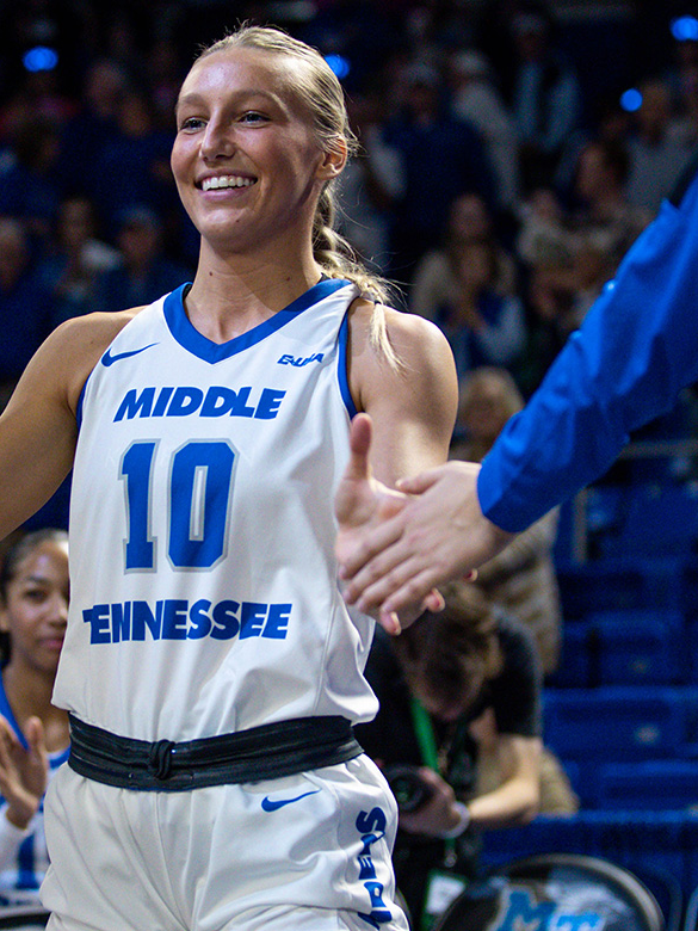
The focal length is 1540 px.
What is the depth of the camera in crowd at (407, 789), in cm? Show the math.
Edges: (391, 765), (411, 813)
Actual size ≈ 13.2 cm
Size in pixels = √((411 − 391)² + (813 − 765)²) = 52 px
Depth = focal length × actual size ÷ size in pixels = 1540 × 13.2 ÷ 52 = 390.9 cm
